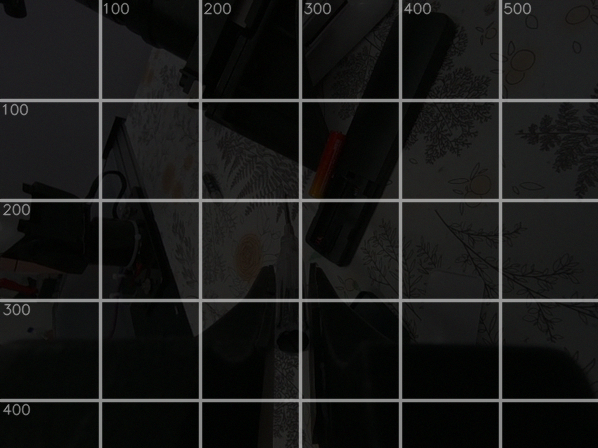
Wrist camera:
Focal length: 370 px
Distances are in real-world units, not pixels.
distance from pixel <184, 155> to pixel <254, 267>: 206 millimeters.
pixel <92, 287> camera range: 672 millimeters.
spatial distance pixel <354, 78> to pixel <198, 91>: 110 millimeters.
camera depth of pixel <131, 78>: 633 millimeters.
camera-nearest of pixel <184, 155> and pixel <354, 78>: Pixel <354, 78>.
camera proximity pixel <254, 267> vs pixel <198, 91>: Pixel <198, 91>.
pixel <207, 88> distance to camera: 197 millimeters.
